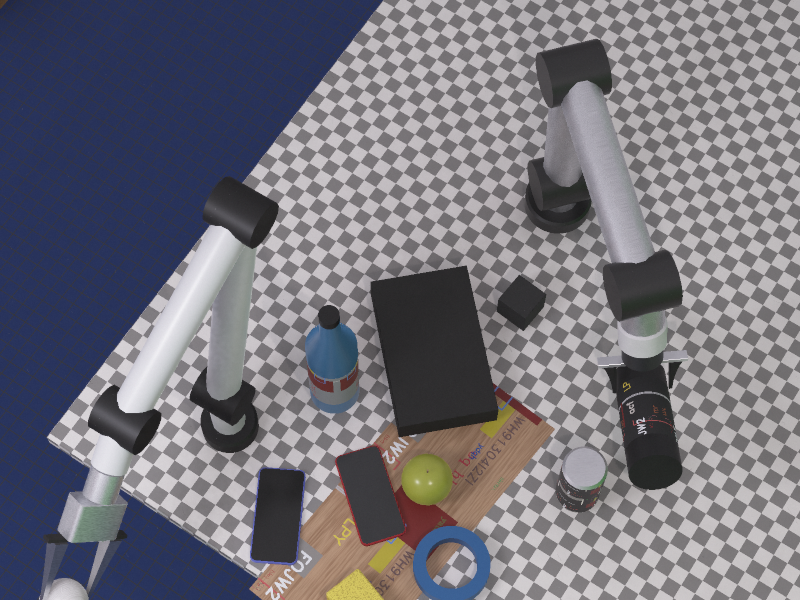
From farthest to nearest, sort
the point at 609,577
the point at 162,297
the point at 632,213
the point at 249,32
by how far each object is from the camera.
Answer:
the point at 249,32 > the point at 162,297 > the point at 609,577 > the point at 632,213

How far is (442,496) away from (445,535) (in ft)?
0.189

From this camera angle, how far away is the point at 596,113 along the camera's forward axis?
2.539 m

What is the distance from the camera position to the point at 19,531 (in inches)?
142.06

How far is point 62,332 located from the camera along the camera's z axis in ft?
12.388

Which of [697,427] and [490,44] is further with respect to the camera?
[490,44]

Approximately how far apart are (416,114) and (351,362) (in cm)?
54.6

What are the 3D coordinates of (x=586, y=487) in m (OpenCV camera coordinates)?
(0.267, 0.269, 2.606)

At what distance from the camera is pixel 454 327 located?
2.779 meters

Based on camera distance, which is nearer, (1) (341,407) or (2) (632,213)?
(2) (632,213)

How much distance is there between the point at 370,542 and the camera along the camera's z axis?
8.817 feet

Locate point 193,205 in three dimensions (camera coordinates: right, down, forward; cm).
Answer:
(-44.2, -20.2, 389.3)

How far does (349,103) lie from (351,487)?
2.167 feet

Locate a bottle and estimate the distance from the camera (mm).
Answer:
[648, 428], 2565 mm

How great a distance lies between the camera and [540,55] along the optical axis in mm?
2565

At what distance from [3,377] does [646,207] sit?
149.5cm

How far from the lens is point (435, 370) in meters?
2.751

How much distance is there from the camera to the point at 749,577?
8.789 ft
